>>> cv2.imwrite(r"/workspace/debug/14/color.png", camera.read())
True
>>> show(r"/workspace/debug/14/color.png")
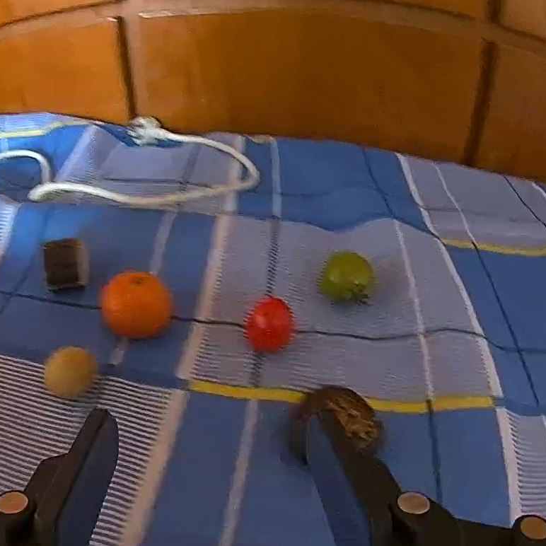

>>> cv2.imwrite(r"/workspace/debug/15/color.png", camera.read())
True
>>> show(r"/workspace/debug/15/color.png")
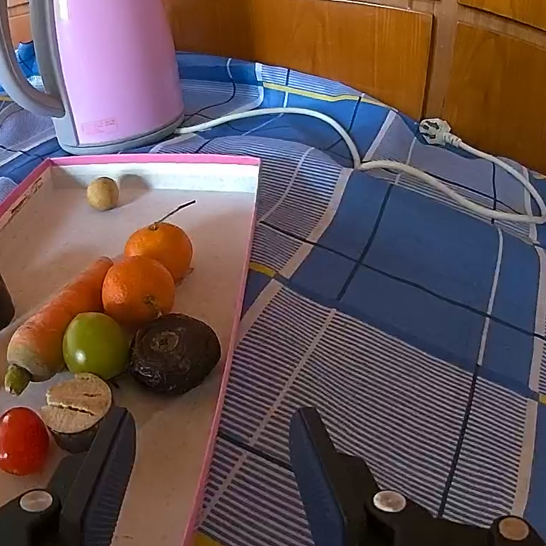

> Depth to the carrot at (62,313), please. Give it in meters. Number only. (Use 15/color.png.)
0.209
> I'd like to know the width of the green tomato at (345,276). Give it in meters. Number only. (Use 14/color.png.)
0.033
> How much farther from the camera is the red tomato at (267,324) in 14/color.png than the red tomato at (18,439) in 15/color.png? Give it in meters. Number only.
0.058
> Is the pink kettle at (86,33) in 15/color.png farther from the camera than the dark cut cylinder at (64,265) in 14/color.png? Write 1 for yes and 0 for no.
1
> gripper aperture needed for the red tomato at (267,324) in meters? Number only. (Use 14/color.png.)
0.027
